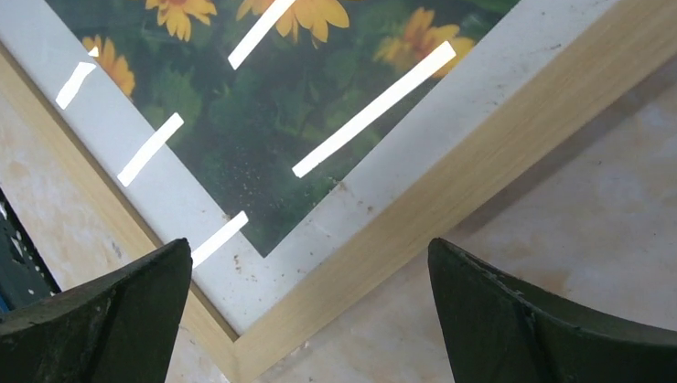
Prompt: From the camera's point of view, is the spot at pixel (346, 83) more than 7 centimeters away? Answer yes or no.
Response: Yes.

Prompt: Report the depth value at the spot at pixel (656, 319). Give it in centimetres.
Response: 13.9

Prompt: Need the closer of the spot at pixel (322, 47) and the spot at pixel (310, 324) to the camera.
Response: spot at pixel (322, 47)

